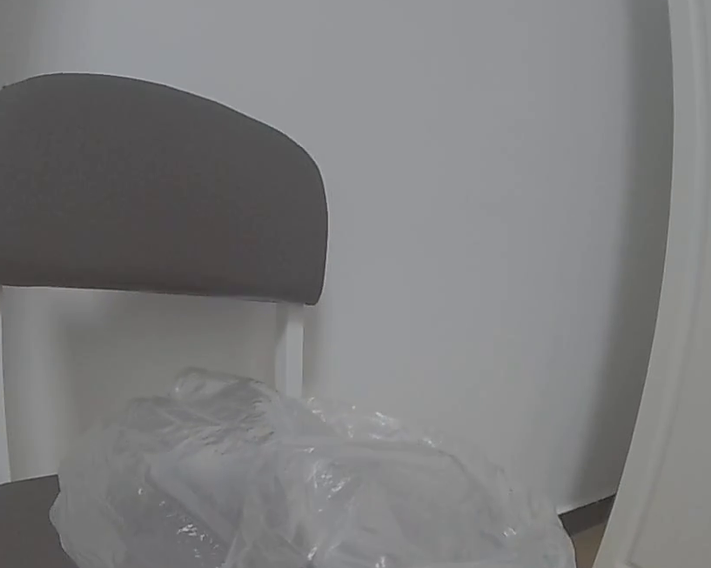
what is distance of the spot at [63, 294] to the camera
Approximately 0.492 meters.
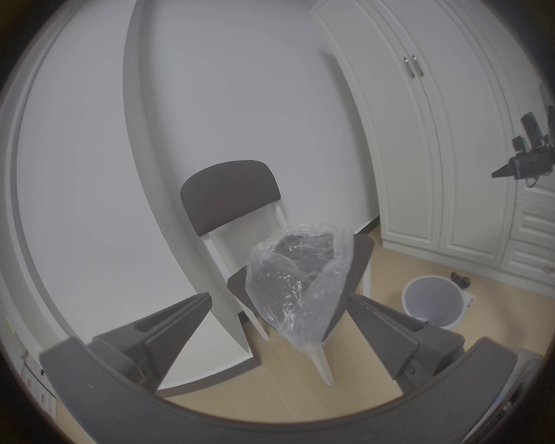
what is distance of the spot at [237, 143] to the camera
Approximately 0.637 meters.
